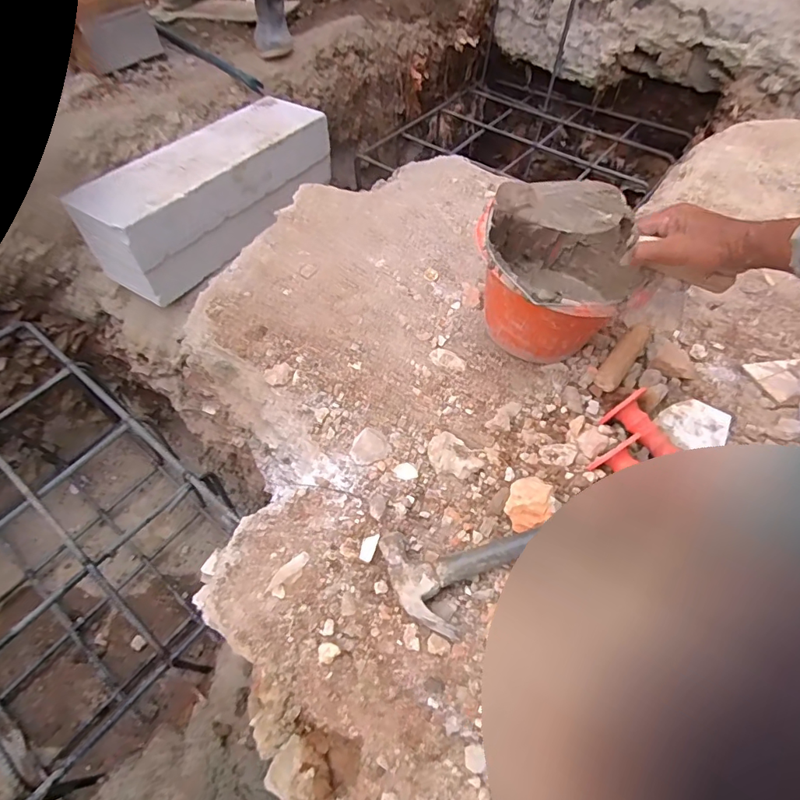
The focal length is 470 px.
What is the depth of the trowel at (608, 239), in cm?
50.8
